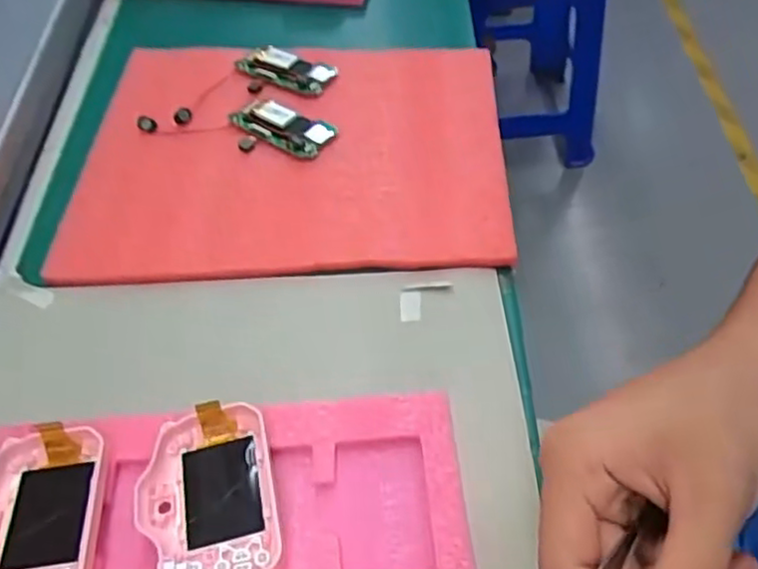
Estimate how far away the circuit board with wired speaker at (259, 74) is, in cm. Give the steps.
Opposite edges: (176, 111), (338, 76)
Real size ≈ 12.3 cm
Size in pixels = √((338 − 176)² + (111 − 76)²) = 166 px
Focal length ≈ 700 px
Distance = focal length × real size ÷ size in pixels = 700 × 12.3 ÷ 166 = 51.9 cm
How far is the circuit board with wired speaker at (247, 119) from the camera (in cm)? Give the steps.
Opposite edges: (138, 116), (331, 142)
Real size ≈ 13.8 cm
Size in pixels = √((331 − 138)² + (142 − 116)²) = 195 px
Distance = focal length × real size ÷ size in pixels = 700 × 13.8 ÷ 195 = 49.5 cm
